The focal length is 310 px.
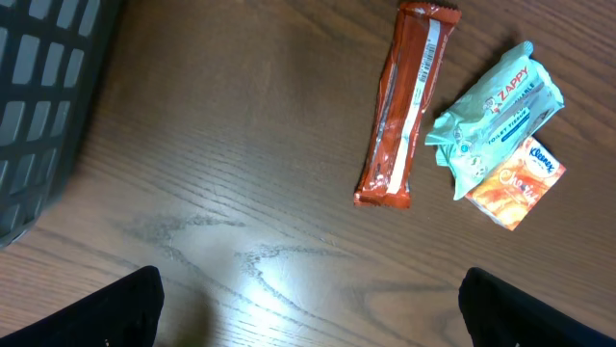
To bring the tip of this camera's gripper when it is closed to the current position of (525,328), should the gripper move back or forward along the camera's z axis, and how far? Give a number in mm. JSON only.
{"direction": "back", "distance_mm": 28}

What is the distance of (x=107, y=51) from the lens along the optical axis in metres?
0.255

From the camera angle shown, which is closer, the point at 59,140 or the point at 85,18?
the point at 85,18

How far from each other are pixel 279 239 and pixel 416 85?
182 mm

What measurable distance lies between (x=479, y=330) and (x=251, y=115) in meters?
0.232

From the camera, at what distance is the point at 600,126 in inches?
11.85

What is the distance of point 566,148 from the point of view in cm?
30.2

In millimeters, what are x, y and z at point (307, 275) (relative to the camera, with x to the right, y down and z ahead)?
(-3, 99, 306)

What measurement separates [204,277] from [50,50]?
213 millimetres

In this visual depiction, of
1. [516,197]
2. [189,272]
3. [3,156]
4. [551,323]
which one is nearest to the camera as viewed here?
[551,323]

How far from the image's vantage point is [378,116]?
0.266 metres

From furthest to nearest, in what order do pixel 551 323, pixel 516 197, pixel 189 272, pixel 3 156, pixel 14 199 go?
pixel 189 272 > pixel 516 197 > pixel 14 199 > pixel 3 156 > pixel 551 323

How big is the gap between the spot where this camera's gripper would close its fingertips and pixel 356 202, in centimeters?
19.3

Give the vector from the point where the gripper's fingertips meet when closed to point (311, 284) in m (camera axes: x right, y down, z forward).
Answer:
(0.002, 0.075, 0.213)

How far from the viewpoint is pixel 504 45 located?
0.279 metres

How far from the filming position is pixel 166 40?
0.257 metres

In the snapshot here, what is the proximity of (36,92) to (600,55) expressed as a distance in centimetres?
44.6

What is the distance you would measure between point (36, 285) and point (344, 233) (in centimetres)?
29.0

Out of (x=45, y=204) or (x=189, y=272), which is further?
(x=189, y=272)

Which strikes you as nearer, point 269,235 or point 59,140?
point 59,140

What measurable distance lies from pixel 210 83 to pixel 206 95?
0.011 metres

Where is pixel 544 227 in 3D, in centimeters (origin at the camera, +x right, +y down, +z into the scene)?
(23.9, 5.5, 31.7)

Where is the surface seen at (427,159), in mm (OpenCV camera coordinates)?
(110, -14, 293)

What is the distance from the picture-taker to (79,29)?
197mm

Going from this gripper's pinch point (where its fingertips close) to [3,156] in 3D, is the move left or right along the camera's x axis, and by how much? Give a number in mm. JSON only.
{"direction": "left", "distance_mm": 169}

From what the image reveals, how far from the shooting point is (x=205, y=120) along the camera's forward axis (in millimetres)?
271

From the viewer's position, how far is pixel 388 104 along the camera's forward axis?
26.1 cm
